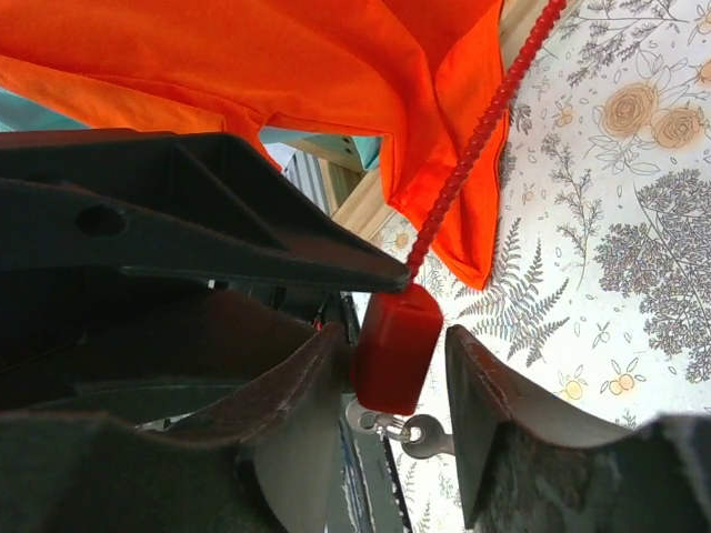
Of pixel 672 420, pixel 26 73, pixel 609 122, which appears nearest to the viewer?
pixel 672 420

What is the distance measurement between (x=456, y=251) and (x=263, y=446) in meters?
0.374

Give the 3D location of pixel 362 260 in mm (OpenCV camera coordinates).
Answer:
(2, -2, 140)

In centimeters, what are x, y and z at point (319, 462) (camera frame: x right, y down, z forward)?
(-0.7, 3.9, 9.6)

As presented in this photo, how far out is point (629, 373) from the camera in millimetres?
283

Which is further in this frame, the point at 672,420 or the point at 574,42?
the point at 574,42

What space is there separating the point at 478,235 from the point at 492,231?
0.051ft

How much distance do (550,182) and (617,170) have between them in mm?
54

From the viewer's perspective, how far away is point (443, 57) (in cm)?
42.9

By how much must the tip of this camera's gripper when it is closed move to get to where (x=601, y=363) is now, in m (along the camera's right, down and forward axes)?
(0.148, 0.043, 0.150)

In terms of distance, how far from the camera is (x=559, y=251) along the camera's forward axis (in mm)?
343

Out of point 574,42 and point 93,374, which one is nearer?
point 93,374

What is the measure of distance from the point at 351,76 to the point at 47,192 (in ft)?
1.118

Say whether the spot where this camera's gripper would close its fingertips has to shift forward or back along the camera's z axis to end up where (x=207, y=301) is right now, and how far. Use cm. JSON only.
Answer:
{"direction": "forward", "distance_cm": 3.1}

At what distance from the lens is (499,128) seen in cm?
41.5

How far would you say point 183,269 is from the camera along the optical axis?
0.400ft

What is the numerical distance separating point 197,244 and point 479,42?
363 millimetres

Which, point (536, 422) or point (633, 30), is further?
point (633, 30)

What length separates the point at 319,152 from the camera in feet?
1.858

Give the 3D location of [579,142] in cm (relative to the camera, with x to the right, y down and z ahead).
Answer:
(16.9, -9.4, 34.9)

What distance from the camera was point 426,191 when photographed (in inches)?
17.84

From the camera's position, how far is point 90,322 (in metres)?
0.151

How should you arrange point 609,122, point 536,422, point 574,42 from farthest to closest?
point 574,42
point 609,122
point 536,422

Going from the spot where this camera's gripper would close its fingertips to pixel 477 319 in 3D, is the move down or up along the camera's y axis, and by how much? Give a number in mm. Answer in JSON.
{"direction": "down", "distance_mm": 24}

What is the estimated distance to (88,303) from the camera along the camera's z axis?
14.7 centimetres

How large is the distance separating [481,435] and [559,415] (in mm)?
14

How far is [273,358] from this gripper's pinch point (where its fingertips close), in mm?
39
